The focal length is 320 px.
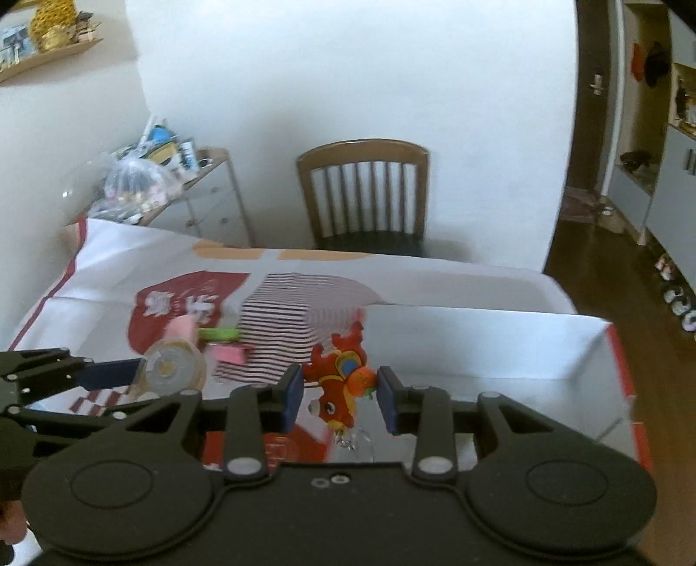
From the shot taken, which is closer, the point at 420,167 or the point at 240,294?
the point at 240,294

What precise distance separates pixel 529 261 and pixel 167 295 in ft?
4.308

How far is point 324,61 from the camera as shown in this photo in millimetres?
855

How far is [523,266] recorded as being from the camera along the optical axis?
1.230m

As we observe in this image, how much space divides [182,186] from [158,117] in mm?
545

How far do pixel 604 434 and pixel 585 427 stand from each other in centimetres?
4.6

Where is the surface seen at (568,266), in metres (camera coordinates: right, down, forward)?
(1.363, -0.188, 1.595)

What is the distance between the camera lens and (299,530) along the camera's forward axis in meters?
0.041

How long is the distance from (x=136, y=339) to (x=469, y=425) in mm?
557

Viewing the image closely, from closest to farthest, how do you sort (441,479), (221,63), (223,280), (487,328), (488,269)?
(441,479)
(487,328)
(488,269)
(223,280)
(221,63)

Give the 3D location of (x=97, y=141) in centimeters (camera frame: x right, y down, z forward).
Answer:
(-89.3, -56.8, 82.5)

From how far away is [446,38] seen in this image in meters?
0.720

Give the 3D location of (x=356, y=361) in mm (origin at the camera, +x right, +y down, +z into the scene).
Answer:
(7, 29, 144)

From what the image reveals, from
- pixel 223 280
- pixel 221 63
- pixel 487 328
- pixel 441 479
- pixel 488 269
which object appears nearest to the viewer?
pixel 441 479

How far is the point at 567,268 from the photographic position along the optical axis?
1.583 meters

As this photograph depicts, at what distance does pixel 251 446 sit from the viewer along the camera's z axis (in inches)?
2.48

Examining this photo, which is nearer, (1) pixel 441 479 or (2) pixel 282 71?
(1) pixel 441 479

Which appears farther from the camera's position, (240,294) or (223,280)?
(223,280)

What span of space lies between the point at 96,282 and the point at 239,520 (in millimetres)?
834

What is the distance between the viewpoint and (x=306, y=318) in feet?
1.503

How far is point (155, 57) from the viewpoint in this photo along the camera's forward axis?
0.870 m

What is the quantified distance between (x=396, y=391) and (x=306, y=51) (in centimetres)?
112.6

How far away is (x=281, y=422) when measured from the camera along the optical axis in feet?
0.306
